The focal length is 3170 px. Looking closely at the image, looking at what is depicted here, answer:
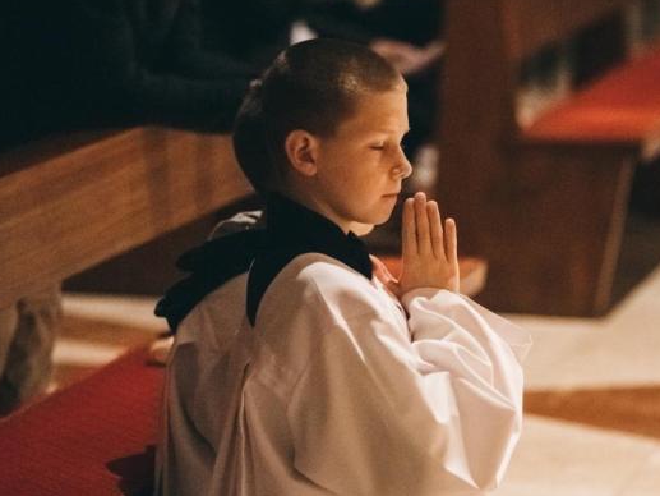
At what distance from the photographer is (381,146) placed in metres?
4.50

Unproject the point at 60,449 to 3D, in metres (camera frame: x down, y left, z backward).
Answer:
(0.34, 0.45, -5.34)

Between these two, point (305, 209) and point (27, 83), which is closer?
point (305, 209)

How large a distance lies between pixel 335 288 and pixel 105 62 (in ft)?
6.55

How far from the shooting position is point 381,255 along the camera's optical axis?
9.91m

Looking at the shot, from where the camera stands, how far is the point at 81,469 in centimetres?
519

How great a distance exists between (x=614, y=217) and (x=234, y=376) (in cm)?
472

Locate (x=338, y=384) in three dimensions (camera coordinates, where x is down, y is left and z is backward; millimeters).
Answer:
(183, -12, -4257)

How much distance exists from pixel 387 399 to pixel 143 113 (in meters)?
2.20

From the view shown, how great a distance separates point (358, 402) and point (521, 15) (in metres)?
5.52

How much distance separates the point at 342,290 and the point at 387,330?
0.09 metres

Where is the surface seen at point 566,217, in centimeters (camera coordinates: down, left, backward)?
(-9, -70, -937)

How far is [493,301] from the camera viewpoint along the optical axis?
9.64 metres

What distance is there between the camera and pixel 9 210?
5504mm

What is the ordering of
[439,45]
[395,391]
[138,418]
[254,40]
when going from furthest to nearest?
[439,45] → [254,40] → [138,418] → [395,391]

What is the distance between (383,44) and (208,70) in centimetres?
395

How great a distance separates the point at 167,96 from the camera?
21.0 feet

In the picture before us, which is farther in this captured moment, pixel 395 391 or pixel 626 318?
pixel 626 318

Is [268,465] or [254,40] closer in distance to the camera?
[268,465]

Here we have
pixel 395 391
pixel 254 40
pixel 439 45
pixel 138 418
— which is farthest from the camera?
pixel 439 45

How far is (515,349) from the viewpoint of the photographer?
4.82m

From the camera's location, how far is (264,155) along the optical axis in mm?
4602

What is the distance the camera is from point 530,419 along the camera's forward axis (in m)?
7.91
